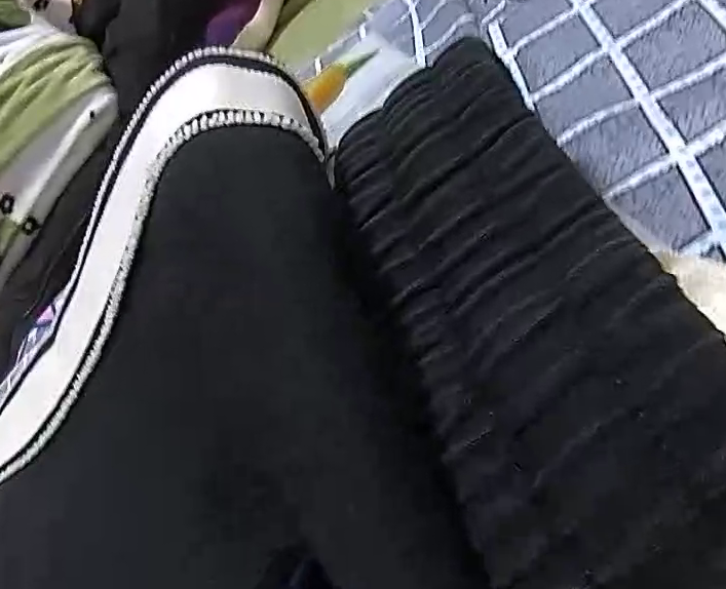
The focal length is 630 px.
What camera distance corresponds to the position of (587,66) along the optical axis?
0.223 metres

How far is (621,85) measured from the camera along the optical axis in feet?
0.666

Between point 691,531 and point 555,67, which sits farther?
point 555,67

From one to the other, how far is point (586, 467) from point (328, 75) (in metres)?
0.383

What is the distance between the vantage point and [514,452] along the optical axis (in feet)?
0.294

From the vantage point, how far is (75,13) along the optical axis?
2.788ft

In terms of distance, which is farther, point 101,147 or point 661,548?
point 101,147

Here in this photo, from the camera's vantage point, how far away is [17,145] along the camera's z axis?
61.1 centimetres

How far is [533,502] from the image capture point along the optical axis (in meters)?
0.085

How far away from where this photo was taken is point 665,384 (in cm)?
8.1

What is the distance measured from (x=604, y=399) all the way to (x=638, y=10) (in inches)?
7.94

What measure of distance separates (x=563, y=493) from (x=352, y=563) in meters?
0.035

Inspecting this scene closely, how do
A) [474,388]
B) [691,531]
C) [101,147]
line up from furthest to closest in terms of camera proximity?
[101,147] > [474,388] > [691,531]

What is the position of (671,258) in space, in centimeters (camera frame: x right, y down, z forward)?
(7.6, -1.1, 14.4)

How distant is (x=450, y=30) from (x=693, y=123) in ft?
0.659

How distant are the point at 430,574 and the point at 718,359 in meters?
0.053

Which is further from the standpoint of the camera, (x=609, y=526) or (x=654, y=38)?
(x=654, y=38)

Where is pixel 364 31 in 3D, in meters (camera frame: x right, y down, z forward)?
(-0.005, -0.195, 0.441)

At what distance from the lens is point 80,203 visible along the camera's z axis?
0.647 meters

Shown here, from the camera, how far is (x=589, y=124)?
201mm

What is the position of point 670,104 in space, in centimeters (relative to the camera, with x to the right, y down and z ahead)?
(9.5, -6.5, 18.1)

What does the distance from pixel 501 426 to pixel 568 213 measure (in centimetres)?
3.8

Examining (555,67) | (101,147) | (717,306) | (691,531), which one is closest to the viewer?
(691,531)
